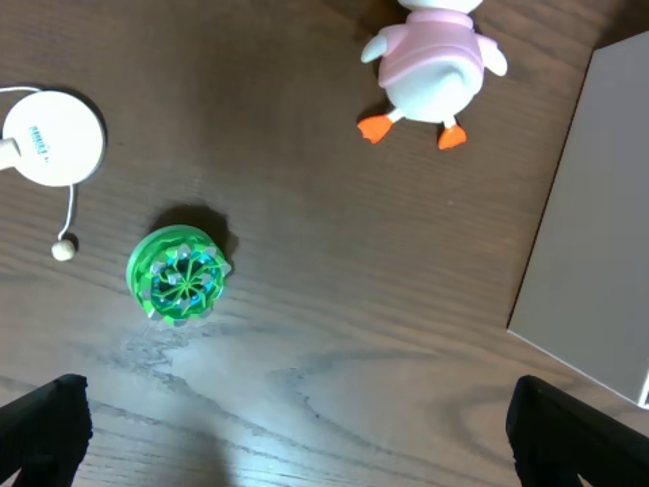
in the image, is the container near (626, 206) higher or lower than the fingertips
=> Higher.
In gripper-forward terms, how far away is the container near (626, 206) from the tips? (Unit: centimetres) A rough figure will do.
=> 15 cm.
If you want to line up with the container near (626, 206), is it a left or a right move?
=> Right.
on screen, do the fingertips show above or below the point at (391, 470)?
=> Above.
